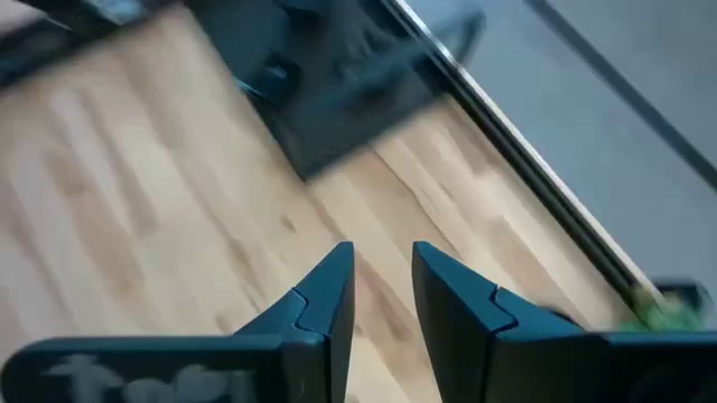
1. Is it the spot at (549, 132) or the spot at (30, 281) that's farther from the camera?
spot at (549, 132)
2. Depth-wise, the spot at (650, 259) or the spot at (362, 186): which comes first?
spot at (362, 186)
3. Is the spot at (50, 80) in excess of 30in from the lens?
no
